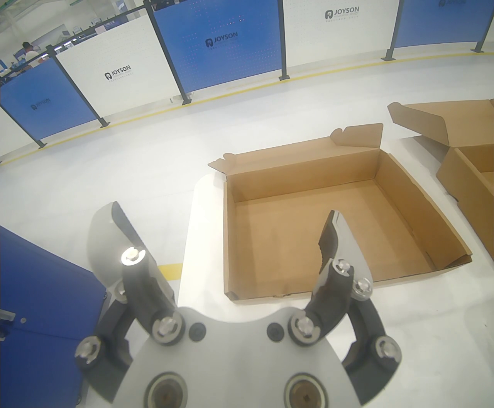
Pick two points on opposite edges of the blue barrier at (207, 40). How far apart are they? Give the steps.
Real span ≈ 144.4 cm
Opposite edges: (168, 51), (279, 23)
Span in pixels = √((279 − 168)² + (51 − 23)²) = 114 px
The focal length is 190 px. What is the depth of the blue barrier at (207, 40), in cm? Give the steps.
Distance = focal length × real span ÷ span in pixels = 190 × 144.4 ÷ 114 = 240.7 cm
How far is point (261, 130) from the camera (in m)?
1.924
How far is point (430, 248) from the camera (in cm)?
26.0
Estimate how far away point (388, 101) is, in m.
1.804
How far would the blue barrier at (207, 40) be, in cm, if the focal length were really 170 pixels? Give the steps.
Distance = focal length × real span ÷ span in pixels = 170 × 144.4 ÷ 114 = 215.3 cm
